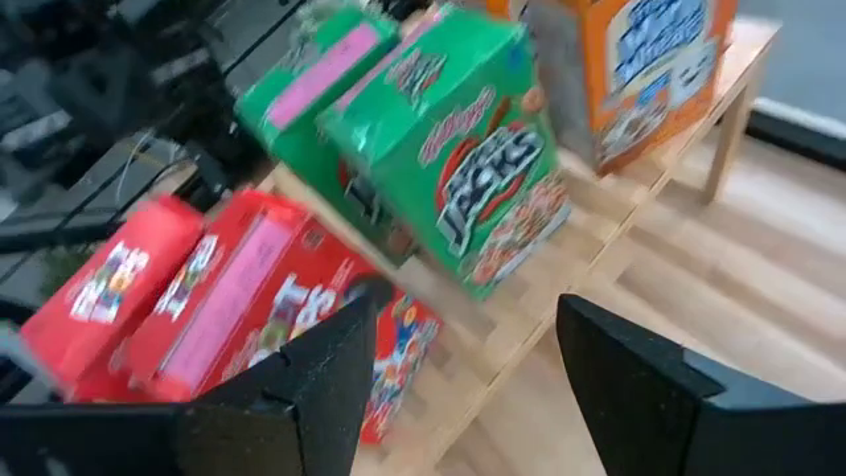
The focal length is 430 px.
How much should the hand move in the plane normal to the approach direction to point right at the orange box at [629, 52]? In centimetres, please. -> right by 7.1, up by 6.6
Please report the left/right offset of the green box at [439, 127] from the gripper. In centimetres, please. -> left by 0.8
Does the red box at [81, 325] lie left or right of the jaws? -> left
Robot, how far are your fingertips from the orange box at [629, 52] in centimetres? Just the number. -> 13.5
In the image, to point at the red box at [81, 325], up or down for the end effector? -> down
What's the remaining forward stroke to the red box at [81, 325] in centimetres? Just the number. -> 3.2
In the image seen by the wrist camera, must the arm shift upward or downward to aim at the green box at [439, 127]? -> up
